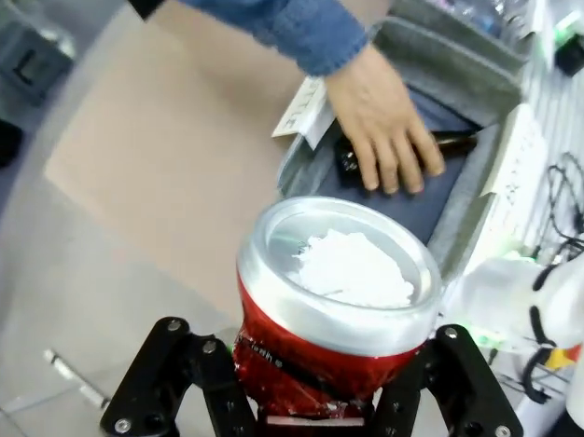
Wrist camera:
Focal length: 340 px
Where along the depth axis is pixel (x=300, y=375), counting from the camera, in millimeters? 86 millimeters
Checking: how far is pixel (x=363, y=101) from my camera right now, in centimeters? 32.6 centimeters
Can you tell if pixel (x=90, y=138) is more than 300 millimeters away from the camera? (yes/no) Yes
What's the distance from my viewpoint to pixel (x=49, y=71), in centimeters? 147.6 centimeters
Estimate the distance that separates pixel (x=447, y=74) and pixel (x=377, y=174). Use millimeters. 186 millimeters
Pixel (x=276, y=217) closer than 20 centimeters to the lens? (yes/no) Yes
